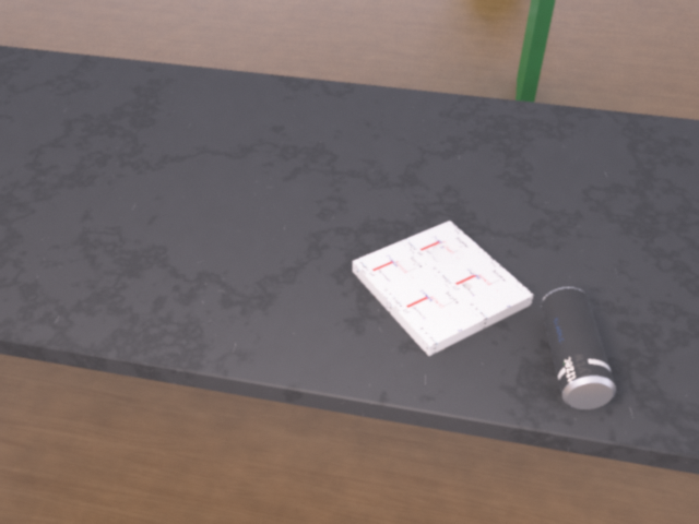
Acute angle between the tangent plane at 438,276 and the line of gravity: 90 deg
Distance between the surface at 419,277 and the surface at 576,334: 19.8 centimeters
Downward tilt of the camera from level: 43 deg
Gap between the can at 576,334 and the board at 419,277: 2.1 centimeters
